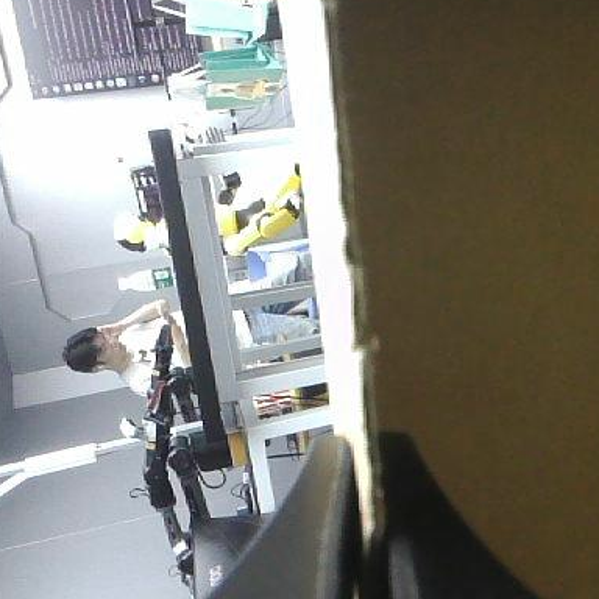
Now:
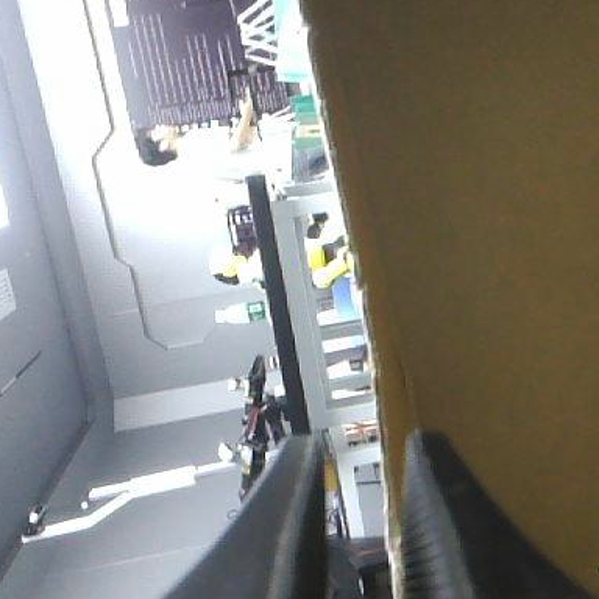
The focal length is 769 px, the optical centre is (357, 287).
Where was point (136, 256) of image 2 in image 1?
[35, 222]
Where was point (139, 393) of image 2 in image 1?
[39, 368]
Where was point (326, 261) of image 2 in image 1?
[238, 227]
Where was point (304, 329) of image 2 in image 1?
[213, 296]
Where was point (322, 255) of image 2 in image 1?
[233, 221]
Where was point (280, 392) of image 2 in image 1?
[186, 363]
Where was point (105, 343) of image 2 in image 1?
[1, 315]
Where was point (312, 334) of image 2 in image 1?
[222, 302]
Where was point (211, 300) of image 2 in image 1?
[116, 268]
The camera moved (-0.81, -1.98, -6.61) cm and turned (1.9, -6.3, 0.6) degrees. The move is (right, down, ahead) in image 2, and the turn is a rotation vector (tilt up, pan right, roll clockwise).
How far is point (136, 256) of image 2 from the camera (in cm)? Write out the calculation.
Same point in image 1: (35, 222)
Lens distortion: small
Without the rotation = (35, 222) rotated by (-1.9, 6.3, -0.6) degrees = (130, 252)
Disparity in x = 130 - 136 = -6 px, too small to triangulate
Estimated depth: about 504.7 cm
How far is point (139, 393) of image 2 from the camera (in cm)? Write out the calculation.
Same point in image 1: (39, 368)
Lens distortion: small
Without the rotation = (39, 368) rotated by (-1.9, 6.3, -0.6) degrees = (134, 393)
Disparity in x = 134 - 139 = -5 px, too small to triangulate
Estimated depth: about 537.9 cm
